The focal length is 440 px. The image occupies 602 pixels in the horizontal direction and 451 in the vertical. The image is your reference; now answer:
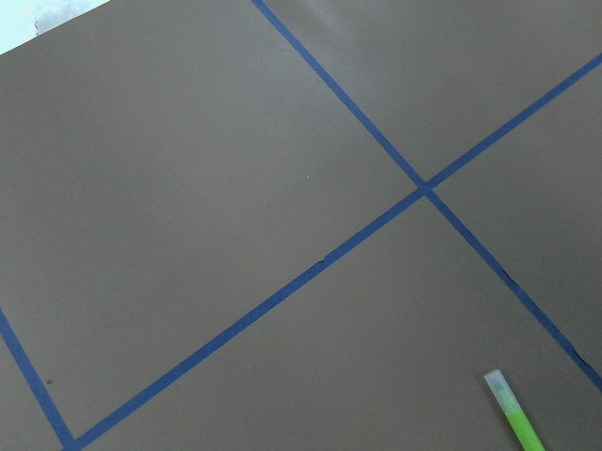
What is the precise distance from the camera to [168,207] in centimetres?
43.6

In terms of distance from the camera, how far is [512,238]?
1.462ft

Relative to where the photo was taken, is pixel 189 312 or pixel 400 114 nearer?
pixel 189 312

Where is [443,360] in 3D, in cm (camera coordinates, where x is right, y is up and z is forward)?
(13.2, -12.3, 40.4)

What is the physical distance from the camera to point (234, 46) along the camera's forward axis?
0.50 metres

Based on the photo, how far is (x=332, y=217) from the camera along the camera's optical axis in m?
0.44

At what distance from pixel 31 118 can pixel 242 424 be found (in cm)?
37.8

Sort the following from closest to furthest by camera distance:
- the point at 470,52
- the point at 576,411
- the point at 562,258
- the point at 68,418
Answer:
1. the point at 68,418
2. the point at 576,411
3. the point at 562,258
4. the point at 470,52

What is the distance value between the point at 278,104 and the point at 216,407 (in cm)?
31.3

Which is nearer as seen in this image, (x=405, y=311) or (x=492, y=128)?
(x=405, y=311)

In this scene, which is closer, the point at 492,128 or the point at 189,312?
the point at 189,312

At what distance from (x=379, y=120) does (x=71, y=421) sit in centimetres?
41.5

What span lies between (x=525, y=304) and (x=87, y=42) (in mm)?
546

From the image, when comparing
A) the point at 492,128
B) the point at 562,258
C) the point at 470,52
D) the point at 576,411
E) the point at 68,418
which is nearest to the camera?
the point at 68,418

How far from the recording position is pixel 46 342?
39.0cm

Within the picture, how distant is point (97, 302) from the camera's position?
0.40m

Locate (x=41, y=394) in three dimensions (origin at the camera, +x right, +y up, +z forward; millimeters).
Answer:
(-225, -145, 377)

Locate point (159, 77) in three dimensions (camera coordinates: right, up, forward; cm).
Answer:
(-15.7, 16.6, 48.3)

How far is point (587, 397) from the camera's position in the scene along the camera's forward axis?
1.315 feet

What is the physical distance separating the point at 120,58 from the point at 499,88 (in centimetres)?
43.2

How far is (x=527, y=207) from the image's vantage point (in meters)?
0.46

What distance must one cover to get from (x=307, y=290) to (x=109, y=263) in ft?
0.62

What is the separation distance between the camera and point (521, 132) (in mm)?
486
